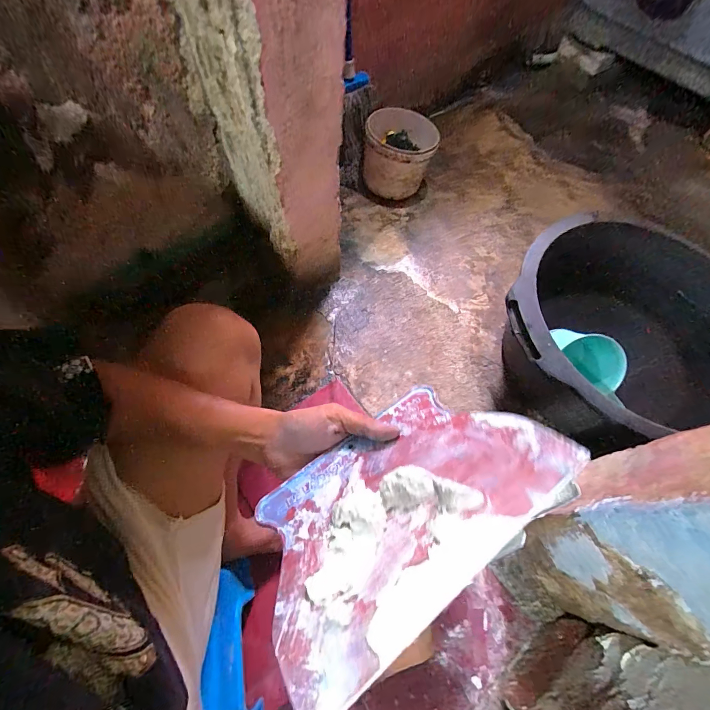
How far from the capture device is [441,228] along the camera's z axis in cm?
109.2

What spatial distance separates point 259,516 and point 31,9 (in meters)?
0.655

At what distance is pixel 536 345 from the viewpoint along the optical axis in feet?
2.109

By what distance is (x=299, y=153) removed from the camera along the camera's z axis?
59.9 cm

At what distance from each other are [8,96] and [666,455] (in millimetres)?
947

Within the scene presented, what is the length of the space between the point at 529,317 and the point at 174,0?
0.735 meters

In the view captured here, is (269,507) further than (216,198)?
No

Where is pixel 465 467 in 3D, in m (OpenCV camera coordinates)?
(0.077, 0.078, 0.244)

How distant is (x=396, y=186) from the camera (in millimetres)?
1072

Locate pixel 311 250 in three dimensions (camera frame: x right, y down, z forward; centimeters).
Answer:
(-9.2, -22.3, 75.3)

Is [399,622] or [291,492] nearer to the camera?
[399,622]

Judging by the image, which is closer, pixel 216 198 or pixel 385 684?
pixel 385 684

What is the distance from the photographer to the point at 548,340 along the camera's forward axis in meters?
0.641

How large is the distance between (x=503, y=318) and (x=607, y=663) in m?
0.701

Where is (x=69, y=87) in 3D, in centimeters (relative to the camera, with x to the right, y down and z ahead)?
(-42.1, -39.6, 51.9)

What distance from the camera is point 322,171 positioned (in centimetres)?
64.8

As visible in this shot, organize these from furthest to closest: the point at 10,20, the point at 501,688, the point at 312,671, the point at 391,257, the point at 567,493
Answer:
1. the point at 391,257
2. the point at 501,688
3. the point at 10,20
4. the point at 567,493
5. the point at 312,671

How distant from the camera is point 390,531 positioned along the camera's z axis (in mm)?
224

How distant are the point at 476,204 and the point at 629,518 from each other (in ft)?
3.502

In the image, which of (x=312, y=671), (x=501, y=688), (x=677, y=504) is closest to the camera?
(x=312, y=671)

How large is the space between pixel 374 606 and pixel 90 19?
74.7 centimetres

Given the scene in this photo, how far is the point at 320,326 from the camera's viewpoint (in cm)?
85.7

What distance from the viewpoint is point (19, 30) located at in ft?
1.438
